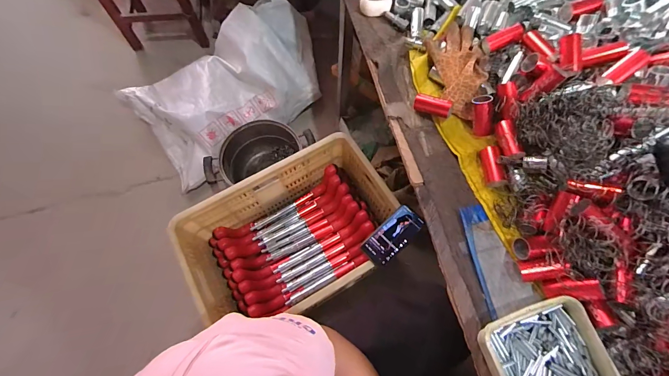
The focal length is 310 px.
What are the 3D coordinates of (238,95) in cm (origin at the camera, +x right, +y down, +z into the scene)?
(-35.0, -33.5, 111.1)

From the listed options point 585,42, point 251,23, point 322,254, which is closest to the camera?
point 585,42

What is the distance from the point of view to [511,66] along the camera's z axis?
0.542m

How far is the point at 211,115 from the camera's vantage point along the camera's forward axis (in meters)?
1.056

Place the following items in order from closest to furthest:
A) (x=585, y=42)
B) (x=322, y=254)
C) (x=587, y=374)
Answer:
(x=587, y=374), (x=585, y=42), (x=322, y=254)

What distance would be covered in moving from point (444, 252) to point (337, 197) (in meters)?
0.526

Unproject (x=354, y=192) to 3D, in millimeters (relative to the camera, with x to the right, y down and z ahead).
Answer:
(65, 14, 979)

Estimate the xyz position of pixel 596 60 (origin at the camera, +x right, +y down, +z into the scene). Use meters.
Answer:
(0.430, -0.209, 0.501)

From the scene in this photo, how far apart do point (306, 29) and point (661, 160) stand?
1158 mm

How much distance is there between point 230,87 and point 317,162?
0.472 m

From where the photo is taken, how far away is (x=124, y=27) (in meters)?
1.288

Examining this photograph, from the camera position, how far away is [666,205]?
0.377 m

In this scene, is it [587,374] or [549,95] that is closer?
[587,374]

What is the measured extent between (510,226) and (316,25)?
1246mm

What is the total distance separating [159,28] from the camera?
1.464m

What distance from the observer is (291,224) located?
3.202 ft

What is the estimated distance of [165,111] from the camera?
105.6 cm

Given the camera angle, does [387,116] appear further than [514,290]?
Yes

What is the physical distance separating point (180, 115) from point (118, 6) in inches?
24.55

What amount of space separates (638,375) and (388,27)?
2.181 ft

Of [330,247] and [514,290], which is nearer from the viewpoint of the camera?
[514,290]

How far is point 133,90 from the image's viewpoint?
1108 mm

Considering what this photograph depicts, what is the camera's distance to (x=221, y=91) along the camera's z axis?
3.599 feet
